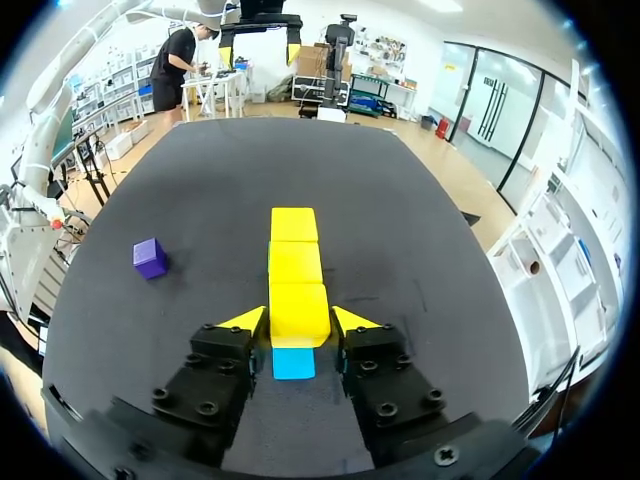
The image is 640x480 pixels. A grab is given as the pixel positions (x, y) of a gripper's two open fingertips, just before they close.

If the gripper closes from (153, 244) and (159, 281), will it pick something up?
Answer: Yes

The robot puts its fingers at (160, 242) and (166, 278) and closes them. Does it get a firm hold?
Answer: Yes

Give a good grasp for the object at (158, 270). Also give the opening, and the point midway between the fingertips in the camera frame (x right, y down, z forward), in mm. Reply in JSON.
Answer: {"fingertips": [[135, 269], [172, 255]], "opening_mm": 54, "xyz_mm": [-175, 33, 192]}

